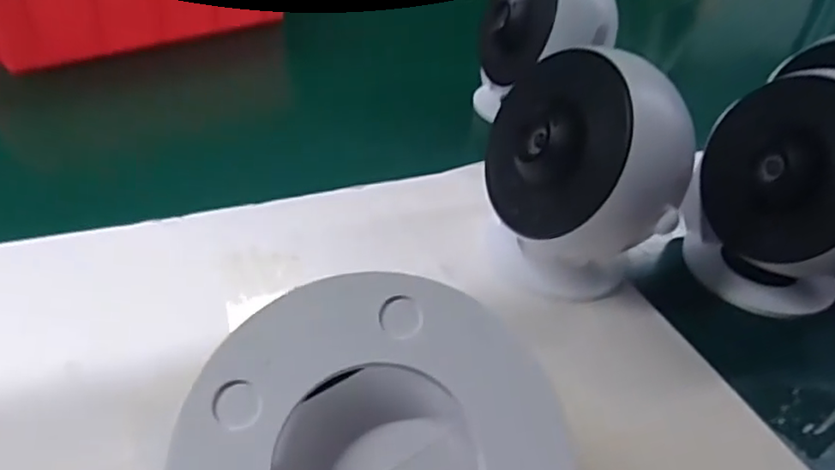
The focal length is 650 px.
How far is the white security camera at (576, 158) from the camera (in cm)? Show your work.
Edge pixels: (585, 47), (585, 301)
Actual span ≈ 14.3 cm
Span in pixels = 301 - 47 = 254 px
Distance from the camera = focal length · actual span / span in pixels = 650 · 14.3 / 254 = 36.6 cm
